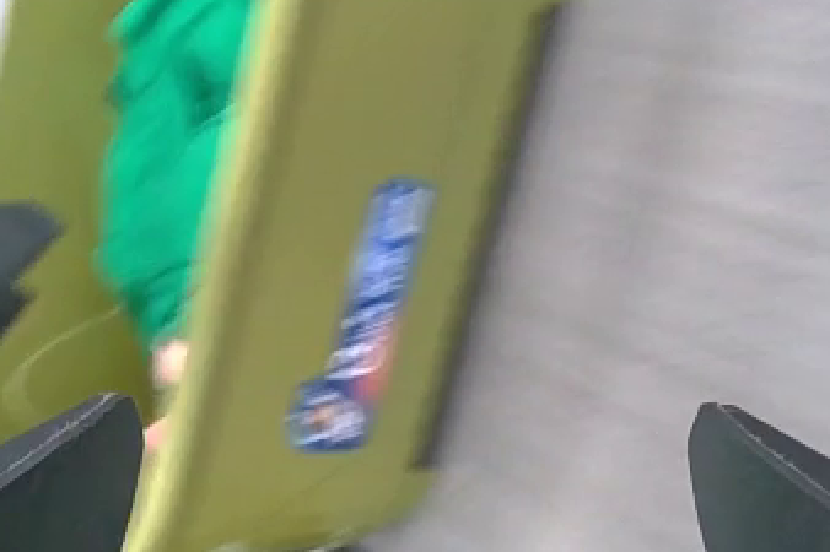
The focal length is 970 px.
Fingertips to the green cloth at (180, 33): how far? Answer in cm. 37.9 cm
